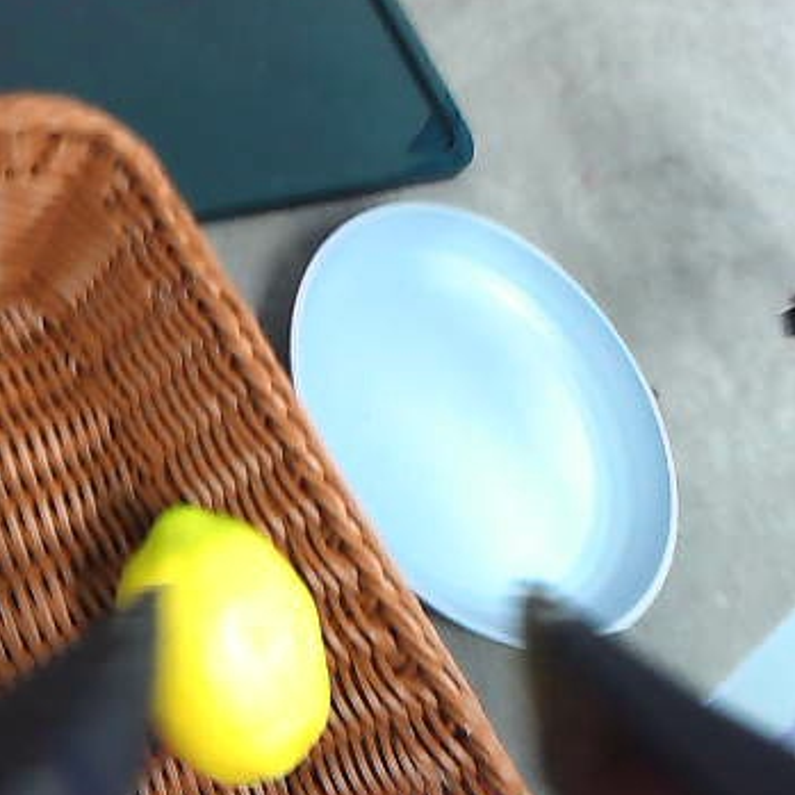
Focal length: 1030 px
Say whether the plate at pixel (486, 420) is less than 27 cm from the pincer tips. no
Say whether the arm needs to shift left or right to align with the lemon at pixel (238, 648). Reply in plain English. Left, as far as I can tell.
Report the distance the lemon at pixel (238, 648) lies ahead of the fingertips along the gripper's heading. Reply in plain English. 12 cm more.
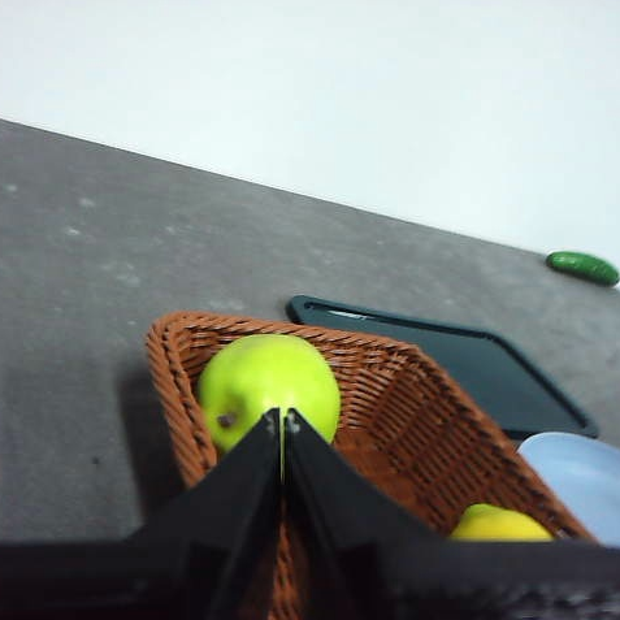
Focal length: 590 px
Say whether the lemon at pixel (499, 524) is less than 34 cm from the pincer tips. yes
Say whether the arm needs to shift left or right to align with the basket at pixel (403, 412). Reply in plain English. Right, as far as I can tell.
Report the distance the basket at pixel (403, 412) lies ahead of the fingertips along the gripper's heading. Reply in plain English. 21 cm more.
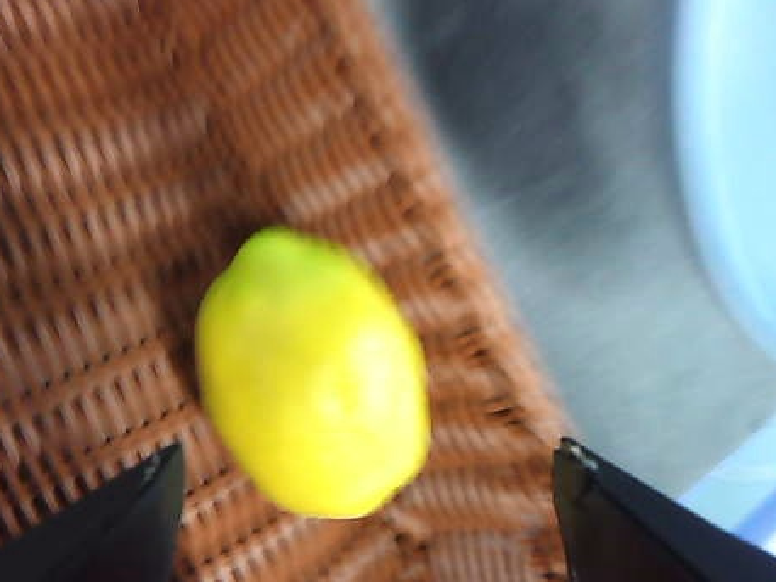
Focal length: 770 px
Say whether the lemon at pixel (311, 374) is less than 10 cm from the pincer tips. yes
